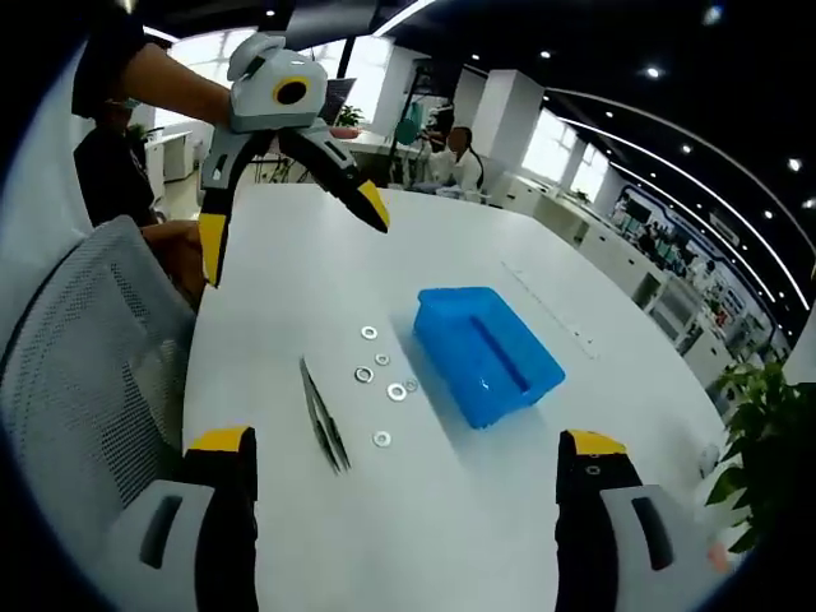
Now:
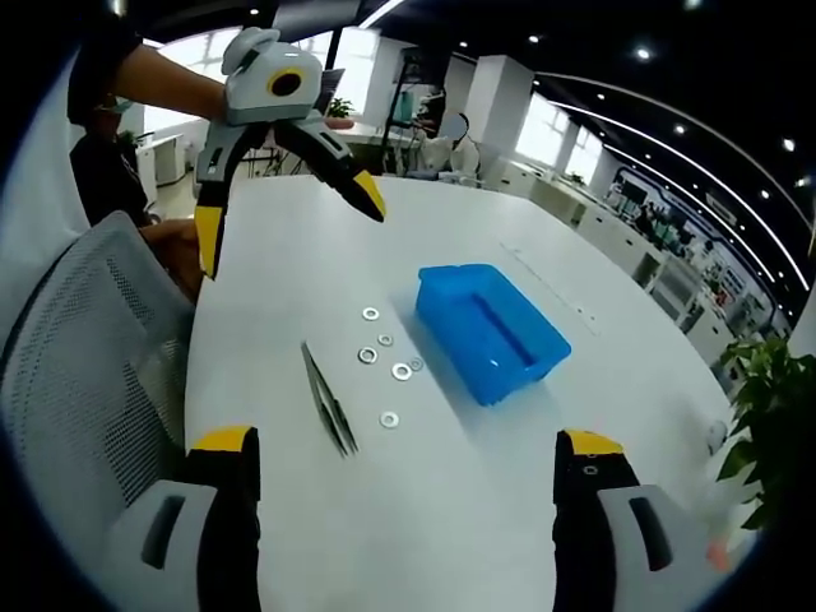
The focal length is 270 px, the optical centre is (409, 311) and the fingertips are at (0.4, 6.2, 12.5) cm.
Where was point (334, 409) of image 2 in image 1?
[329, 426]
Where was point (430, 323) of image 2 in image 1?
[427, 344]
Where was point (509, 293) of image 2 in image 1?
[507, 318]
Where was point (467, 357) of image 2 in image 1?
[462, 380]
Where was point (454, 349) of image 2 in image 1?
[450, 372]
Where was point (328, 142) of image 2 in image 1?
[332, 151]
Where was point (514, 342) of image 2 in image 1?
[510, 366]
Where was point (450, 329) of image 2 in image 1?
[447, 352]
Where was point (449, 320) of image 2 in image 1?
[446, 343]
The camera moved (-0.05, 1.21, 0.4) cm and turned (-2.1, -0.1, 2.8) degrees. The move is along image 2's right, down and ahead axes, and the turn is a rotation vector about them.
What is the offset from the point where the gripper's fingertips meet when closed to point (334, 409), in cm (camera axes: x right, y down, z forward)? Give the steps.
Match in image 1: (329, 426)
Lens distortion: small
With the camera's turn undone = (329, 426) rotated by (2.1, 0.1, -2.8) degrees = (336, 418)
Shift in y = 418 - 409 = 9 px, too small to triangulate
Depth by eye ~ 21.3 cm
Right of the camera ~ -6.4 cm
Down from the camera ~ 8.3 cm
From the fingertips = (right, down, depth) - fingertips = (-6.4, 8.3, 21.3) - (0.4, 6.2, 12.5) = (-6.8, 2.1, 8.8) cm
Between the fingers? no
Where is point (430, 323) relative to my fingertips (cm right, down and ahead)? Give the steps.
Match in image 1: (427, 344)
Lens distortion: small
With the camera's turn undone = (427, 344) rotated by (2.1, 0.1, -2.8) degrees = (429, 333)
Shift in y = 333 - 323 = 10 px
Pixels from centre = 333 - 311 = 22 px
Depth = (focal length * move down - pixels from centre * move ahead) / shift = (270 * 1.21 - 22 * 0.4) / 10 = (326.7 - 8.8) / 10 = 317.9 / 10 = 31.8 cm
Right of the camera = (x - centre x) * depth / focal length = (430 - 409) * 31.8 / 270 = 2.5 cm
Down from the camera = (y - centre y) * depth / focal length = (323 - 311) * 31.8 / 270 = 1.4 cm
From the fingertips = (right, down, depth) - fingertips = (2.5, 1.4, 31.8) - (0.4, 6.2, 12.5) = (2.1, -4.8, 19.3) cm
Between the fingers? no
